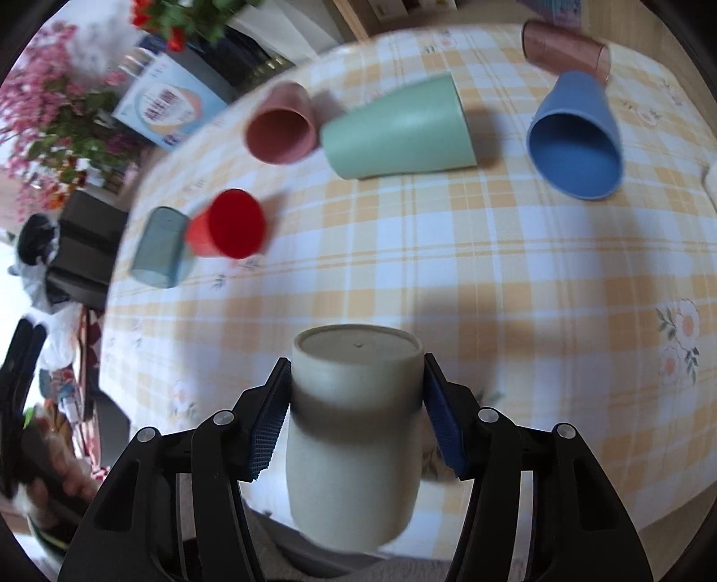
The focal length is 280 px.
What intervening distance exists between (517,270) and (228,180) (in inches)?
13.49

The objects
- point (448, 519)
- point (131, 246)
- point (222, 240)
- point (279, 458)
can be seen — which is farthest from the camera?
point (131, 246)

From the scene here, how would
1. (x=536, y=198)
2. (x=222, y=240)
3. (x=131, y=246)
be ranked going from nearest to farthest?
(x=536, y=198)
(x=222, y=240)
(x=131, y=246)

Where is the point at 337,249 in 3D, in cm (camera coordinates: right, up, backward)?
(-1.2, 3.8, -21.3)

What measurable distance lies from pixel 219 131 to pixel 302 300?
40.9 centimetres

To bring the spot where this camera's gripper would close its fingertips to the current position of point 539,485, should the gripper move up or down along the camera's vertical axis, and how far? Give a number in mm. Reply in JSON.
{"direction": "down", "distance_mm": 17}

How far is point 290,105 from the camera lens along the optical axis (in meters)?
0.209

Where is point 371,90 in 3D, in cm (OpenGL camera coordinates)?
(2.0, 24.0, -25.5)

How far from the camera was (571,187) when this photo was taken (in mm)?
141

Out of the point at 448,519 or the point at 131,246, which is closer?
the point at 448,519

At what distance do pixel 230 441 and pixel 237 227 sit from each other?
0.692 feet

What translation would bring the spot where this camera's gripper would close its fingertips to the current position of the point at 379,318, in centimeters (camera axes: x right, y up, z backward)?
(1.6, 2.2, -5.6)

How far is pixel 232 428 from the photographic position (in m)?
0.069

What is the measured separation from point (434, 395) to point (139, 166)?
1200mm

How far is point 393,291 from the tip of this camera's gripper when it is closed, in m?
0.074

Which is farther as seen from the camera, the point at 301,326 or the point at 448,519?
the point at 301,326

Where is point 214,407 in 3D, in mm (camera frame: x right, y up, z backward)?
(-136, -107, -231)

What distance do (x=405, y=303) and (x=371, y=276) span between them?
3.2 cm

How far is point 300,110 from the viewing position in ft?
0.701

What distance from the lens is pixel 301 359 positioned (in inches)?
3.83

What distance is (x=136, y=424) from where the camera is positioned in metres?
0.300

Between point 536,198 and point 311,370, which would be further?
point 536,198

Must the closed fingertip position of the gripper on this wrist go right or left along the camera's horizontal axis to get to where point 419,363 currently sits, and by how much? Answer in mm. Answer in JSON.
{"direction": "right", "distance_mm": 24}

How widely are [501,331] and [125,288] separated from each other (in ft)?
1.992

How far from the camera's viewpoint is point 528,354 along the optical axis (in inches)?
5.50

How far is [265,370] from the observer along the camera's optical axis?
8.41 inches

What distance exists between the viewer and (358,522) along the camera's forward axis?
0.260 feet
